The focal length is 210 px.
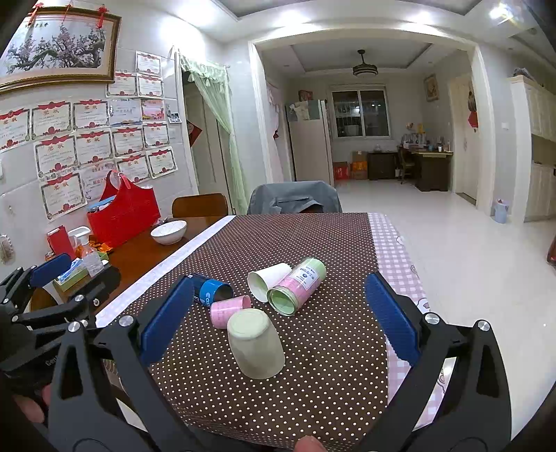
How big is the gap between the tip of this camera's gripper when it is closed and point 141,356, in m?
0.092

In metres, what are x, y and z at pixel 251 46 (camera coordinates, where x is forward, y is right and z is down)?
(2.029, -0.336, -2.072)

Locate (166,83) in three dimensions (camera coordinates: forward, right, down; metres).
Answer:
(1.320, -0.899, -1.062)

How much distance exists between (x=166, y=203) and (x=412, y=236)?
2.307 meters

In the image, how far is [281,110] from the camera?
3.321 metres

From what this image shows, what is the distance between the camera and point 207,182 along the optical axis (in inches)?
102.00

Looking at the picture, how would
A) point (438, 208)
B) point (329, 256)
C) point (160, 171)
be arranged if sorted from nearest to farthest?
point (329, 256) → point (160, 171) → point (438, 208)

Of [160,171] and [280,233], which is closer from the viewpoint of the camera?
[280,233]

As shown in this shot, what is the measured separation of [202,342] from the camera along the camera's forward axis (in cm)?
33.1

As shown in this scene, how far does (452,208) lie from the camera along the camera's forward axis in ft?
7.816

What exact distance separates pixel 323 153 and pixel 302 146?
0.411 m

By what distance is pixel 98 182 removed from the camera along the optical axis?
2.886 feet

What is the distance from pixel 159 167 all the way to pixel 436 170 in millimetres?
4073

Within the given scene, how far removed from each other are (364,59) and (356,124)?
1.609m

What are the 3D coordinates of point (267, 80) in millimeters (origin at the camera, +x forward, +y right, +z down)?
(2649, -153, -1928)

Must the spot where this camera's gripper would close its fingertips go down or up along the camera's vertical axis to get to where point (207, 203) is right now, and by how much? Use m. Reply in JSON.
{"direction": "up", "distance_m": 0.106}

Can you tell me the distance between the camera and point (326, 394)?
0.217 m

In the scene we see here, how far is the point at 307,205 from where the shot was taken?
1104 millimetres

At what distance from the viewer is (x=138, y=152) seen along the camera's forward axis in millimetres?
1163

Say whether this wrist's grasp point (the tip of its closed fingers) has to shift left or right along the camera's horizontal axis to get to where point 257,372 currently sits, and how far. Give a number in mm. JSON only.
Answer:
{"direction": "left", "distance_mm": 32}

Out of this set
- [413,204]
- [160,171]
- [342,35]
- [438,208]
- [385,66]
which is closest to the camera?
[160,171]

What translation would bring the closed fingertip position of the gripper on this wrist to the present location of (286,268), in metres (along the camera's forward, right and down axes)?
(0.336, 0.016, 0.081)

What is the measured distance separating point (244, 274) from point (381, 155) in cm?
456.5

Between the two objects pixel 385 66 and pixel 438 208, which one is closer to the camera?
pixel 438 208

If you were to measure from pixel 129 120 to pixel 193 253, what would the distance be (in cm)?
106.5

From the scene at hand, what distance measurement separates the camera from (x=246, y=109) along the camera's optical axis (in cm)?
233.8

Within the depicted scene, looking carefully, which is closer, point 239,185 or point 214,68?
point 214,68
